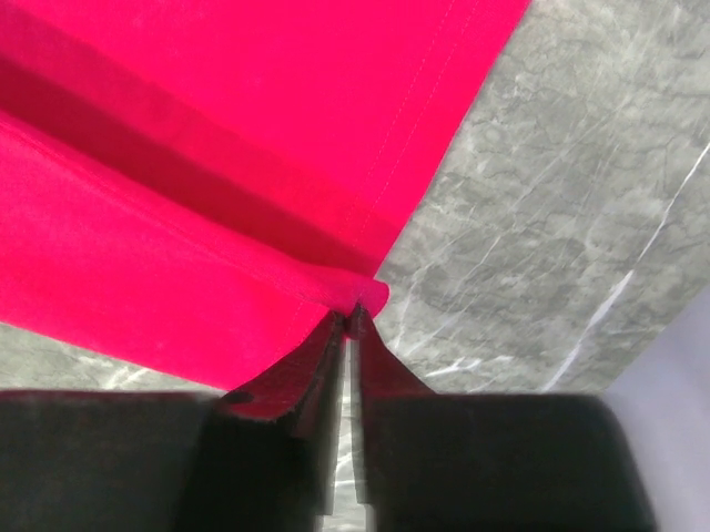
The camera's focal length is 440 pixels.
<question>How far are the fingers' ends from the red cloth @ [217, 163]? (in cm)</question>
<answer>About 6.8 cm.</answer>
